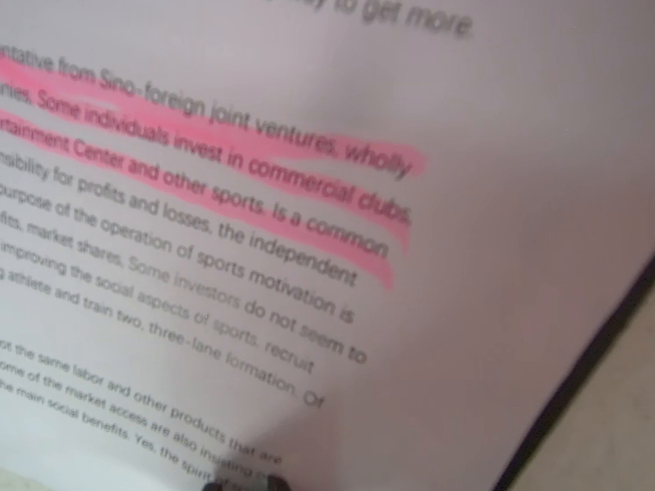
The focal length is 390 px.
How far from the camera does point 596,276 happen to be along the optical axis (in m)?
0.074

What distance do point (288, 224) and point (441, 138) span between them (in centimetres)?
2.8

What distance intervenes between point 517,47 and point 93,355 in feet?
0.324

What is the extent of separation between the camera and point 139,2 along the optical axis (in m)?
0.064

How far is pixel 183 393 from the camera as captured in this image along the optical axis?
8.5cm

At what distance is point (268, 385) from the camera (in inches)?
3.28

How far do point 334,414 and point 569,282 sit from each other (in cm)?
4.8

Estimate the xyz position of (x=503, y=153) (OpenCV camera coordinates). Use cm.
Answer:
(2.6, -1.3, 6.9)

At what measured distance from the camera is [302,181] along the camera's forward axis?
71 millimetres

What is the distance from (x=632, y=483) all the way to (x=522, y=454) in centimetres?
1.9

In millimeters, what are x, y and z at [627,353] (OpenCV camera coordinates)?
(49, 18, 78)

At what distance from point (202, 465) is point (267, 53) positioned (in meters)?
0.088

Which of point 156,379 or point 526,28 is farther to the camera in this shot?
point 156,379

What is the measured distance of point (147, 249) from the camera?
0.249 ft

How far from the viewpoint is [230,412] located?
8.6 cm

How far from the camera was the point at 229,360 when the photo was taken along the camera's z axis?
8.2 centimetres

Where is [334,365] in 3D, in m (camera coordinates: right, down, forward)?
(0.001, 0.023, 0.081)

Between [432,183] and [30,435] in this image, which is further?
[30,435]

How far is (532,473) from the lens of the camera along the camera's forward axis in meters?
0.086

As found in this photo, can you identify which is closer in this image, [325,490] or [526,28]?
[526,28]

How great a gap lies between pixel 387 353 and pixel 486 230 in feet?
0.089
